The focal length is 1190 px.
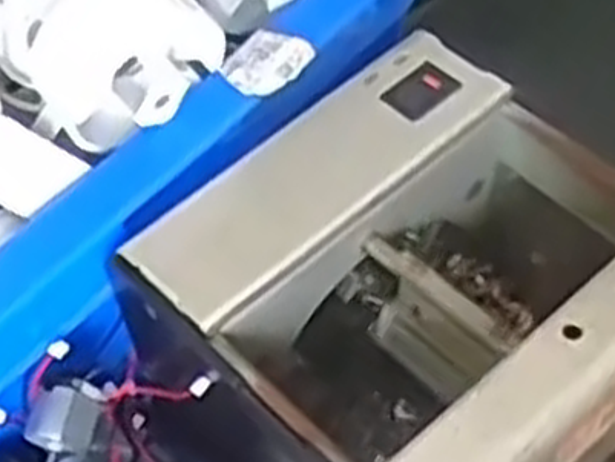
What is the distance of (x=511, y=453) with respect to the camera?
0.939 feet

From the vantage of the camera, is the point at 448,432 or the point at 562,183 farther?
the point at 562,183

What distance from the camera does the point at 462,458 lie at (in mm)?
283

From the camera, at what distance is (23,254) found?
13.13 inches

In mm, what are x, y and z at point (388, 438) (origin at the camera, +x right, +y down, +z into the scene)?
(26, 68, 390)

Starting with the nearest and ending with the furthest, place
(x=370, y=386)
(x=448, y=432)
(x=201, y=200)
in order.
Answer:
(x=448, y=432) → (x=201, y=200) → (x=370, y=386)

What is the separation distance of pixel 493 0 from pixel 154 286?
331 millimetres

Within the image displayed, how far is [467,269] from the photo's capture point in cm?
40.0

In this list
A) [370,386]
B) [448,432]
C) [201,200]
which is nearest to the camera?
[448,432]

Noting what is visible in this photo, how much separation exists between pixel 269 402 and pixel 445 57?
4.84 inches

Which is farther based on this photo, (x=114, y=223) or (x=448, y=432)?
(x=114, y=223)

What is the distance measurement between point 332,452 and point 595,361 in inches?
2.72

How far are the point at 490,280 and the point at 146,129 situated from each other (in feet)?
0.41

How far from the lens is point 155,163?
0.35m

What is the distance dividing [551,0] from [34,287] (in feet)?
1.19

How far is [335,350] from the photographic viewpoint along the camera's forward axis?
0.39 meters

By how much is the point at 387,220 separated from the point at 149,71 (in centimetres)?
8.3

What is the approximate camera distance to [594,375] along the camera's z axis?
0.968 feet

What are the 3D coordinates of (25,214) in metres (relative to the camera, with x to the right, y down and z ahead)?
(-0.084, -0.005, 0.353)

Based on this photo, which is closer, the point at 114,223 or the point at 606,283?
the point at 606,283

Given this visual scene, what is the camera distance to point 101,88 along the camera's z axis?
0.36m

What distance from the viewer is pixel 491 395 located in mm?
291

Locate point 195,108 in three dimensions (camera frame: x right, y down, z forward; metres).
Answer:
(-0.034, -0.037, 0.361)
